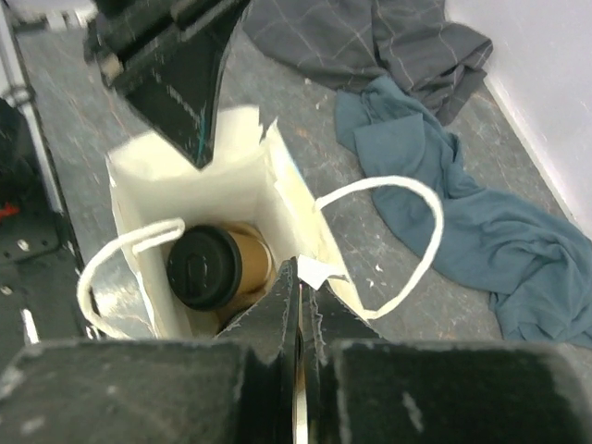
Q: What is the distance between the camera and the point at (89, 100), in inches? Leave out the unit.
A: 22.1
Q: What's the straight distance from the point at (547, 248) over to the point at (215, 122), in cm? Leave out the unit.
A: 51.9
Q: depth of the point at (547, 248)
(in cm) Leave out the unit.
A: 55.9
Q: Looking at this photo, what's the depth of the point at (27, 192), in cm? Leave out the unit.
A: 48.7
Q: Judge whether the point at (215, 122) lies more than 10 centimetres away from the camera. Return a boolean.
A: true
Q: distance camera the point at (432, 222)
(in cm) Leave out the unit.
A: 53.9
